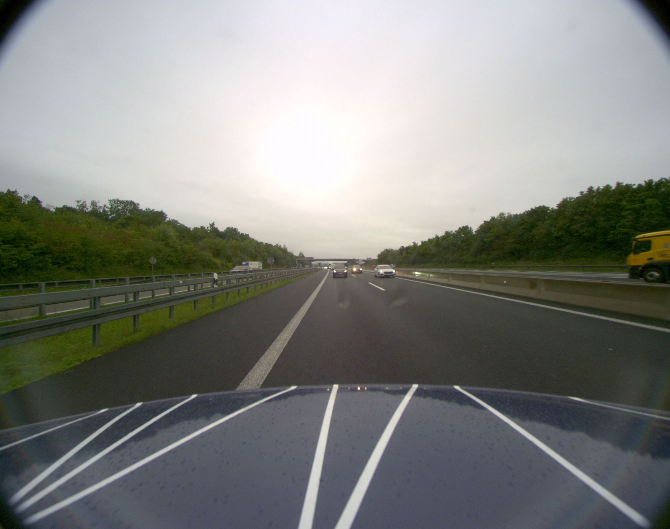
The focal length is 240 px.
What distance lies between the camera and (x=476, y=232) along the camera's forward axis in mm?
62524

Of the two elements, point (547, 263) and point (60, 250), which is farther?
point (547, 263)

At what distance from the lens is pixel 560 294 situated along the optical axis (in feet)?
26.7

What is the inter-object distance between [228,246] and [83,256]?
2285 inches

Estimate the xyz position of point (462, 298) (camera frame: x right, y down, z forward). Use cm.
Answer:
(565, 140, 1058)

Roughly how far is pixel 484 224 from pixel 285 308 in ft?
224

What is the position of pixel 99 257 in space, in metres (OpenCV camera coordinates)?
(-23.04, -0.96, 22.89)

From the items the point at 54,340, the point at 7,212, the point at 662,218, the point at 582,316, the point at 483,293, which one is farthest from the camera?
the point at 662,218

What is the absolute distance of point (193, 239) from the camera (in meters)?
77.2

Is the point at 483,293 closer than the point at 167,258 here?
Yes

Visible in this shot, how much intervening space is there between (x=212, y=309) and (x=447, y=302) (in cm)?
967

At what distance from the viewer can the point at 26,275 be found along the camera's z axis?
55.5ft

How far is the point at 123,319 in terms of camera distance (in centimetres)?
537

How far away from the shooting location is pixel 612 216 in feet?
112

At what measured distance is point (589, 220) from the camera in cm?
3967

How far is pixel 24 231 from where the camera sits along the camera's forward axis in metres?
16.8

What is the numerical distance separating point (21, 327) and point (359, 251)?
7207 cm

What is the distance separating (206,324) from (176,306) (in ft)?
3.77

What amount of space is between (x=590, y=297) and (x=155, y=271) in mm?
36231

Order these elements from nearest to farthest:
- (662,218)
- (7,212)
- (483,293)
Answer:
(483,293), (7,212), (662,218)

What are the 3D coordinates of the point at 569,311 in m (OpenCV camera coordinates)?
(7.40, 1.40, 7.46)

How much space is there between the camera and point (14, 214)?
60.7 ft
